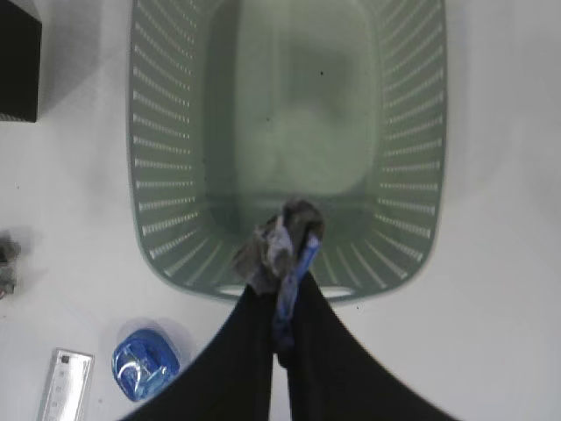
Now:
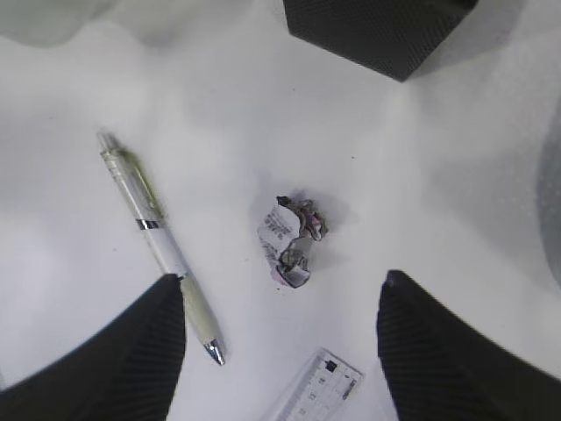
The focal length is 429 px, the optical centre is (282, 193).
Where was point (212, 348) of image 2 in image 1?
out of view
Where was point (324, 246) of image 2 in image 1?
[25, 266]
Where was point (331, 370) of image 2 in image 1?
[66, 362]
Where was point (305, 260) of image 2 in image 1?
[8, 284]
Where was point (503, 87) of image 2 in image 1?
[109, 98]
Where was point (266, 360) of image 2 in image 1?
[15, 375]
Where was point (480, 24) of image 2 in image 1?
[75, 59]
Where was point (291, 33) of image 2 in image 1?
out of view
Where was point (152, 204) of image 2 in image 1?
out of view
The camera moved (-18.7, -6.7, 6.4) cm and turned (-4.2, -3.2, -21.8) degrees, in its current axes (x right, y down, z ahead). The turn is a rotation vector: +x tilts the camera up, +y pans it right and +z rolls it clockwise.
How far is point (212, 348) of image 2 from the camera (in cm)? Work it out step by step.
In image 1: out of view, so can't triangulate
Depth by eye ≈ 24.4 cm
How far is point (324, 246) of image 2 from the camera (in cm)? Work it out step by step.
In image 1: (25, 266)
Lens distortion: small
Corrected for the turn = (25, 266) rotated by (4.2, 3.2, 21.8) degrees = (54, 140)
Parallax in x = 54 - 324 = -270 px
Pixels from centre = 54 - 282 = -228 px
Depth = (focal length · move right - pixels from centre · move ahead) / parallax = (429 · (-18.7) - (-228) · 6.4) / (-270) = (-8022.3 - (-1459.2)) / (-270) = -6563.1 / (-270) = 24.3 cm
